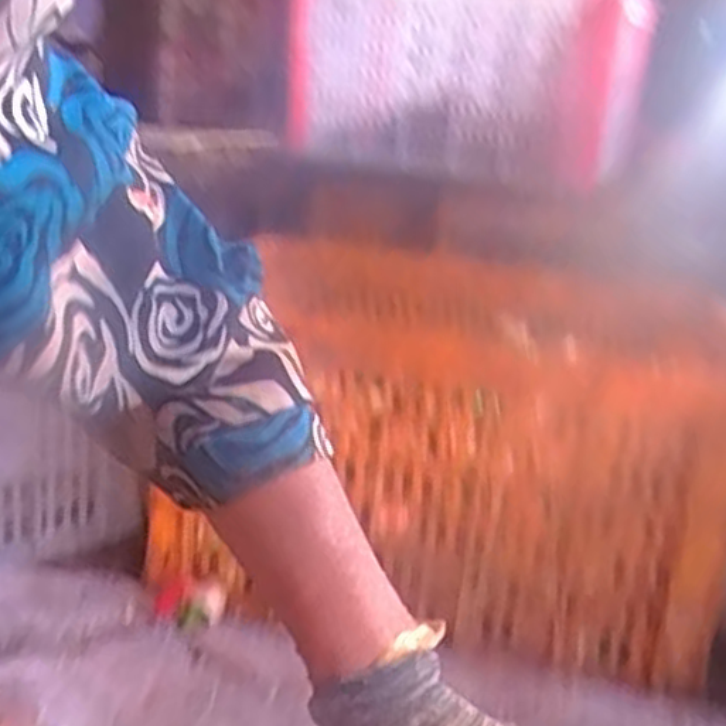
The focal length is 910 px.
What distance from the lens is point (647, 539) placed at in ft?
2.34

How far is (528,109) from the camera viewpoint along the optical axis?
127.2 centimetres

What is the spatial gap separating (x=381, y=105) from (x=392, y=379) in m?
0.76

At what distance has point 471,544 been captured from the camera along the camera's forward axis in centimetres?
75.7

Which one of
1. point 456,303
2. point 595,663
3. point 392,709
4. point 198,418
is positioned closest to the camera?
point 392,709

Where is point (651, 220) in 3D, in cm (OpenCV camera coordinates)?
(45.2, -22.4, 141.2)

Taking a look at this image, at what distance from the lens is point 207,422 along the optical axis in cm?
36.9

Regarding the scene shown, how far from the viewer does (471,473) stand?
77.1cm

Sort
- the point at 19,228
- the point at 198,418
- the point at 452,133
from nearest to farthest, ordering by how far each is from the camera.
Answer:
the point at 19,228 < the point at 198,418 < the point at 452,133

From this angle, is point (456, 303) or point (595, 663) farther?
point (456, 303)

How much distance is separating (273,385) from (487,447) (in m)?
0.42

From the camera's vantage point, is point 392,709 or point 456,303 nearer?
point 392,709

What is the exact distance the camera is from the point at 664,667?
2.430 feet

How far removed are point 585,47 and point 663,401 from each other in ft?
2.43

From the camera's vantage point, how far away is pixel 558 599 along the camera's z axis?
74.1 cm

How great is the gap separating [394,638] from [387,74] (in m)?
1.16

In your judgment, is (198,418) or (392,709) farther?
(198,418)

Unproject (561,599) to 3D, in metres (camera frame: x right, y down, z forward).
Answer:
(0.162, 0.193, 0.741)

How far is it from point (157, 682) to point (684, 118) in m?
1.03

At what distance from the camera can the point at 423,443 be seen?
767 mm

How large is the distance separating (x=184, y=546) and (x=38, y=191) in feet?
1.91

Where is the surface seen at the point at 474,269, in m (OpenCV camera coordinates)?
(0.129, -0.107, 1.042)

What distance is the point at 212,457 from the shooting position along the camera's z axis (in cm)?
36.9
